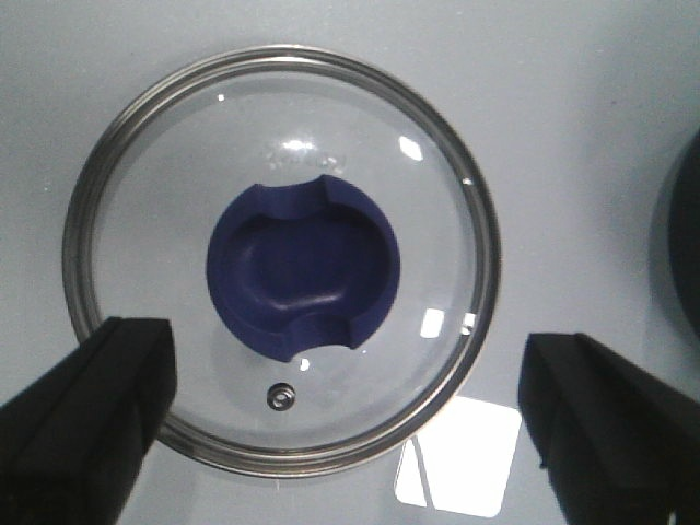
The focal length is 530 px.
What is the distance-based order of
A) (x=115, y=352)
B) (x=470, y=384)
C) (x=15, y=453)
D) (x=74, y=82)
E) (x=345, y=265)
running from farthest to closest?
(x=470, y=384) > (x=74, y=82) > (x=345, y=265) > (x=115, y=352) > (x=15, y=453)

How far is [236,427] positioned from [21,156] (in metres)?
0.137

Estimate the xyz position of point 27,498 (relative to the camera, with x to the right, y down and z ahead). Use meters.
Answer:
(-0.039, 0.031, 0.065)

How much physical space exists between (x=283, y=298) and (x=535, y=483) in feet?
0.498

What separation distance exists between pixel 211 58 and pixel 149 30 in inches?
1.08

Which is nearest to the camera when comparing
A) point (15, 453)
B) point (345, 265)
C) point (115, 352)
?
point (15, 453)

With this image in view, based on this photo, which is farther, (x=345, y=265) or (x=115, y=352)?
(x=345, y=265)

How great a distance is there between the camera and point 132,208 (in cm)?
21.8

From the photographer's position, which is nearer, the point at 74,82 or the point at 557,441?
the point at 557,441

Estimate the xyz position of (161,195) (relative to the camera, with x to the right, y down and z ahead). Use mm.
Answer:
(-77, -17, 219)

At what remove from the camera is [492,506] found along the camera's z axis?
0.781 feet

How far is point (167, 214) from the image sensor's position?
22.0 centimetres

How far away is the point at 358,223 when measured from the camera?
0.586 ft

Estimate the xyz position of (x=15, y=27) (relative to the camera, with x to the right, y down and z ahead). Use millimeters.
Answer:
(-132, -83, 213)

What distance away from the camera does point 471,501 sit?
0.777 feet

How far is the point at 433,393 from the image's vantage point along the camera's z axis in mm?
231

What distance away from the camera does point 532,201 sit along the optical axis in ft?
0.799

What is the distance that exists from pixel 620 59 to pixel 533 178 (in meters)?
0.071

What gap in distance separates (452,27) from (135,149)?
0.146 meters

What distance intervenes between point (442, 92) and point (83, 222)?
0.522 ft

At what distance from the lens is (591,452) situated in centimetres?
7.5

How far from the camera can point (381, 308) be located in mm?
174

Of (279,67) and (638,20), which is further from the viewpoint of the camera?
(638,20)
